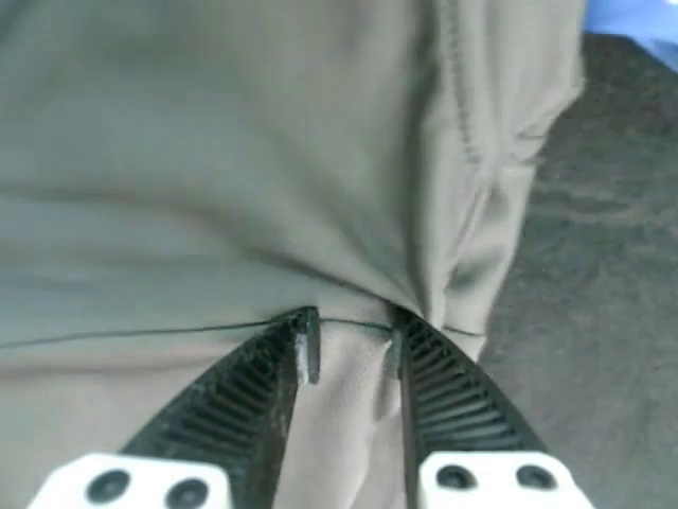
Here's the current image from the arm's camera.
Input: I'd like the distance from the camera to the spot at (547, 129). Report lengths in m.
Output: 0.126 m from the camera.
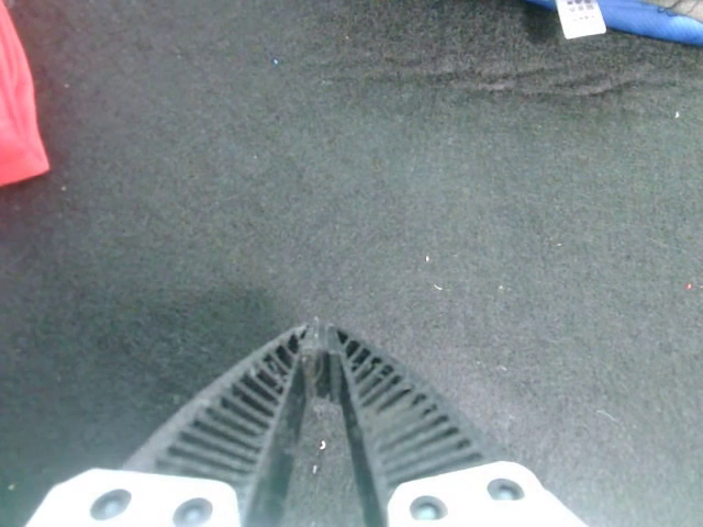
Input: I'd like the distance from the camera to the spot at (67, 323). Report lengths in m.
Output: 0.146 m from the camera.
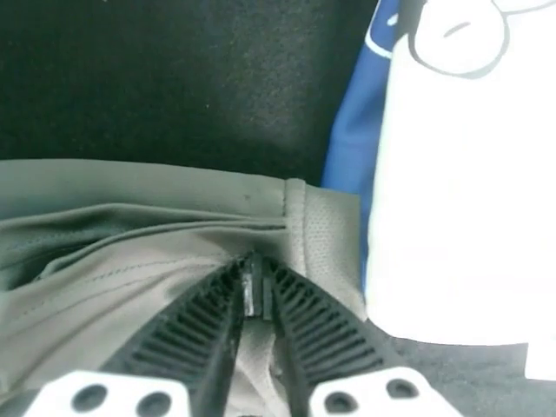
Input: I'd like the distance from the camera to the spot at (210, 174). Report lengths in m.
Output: 0.138 m from the camera.
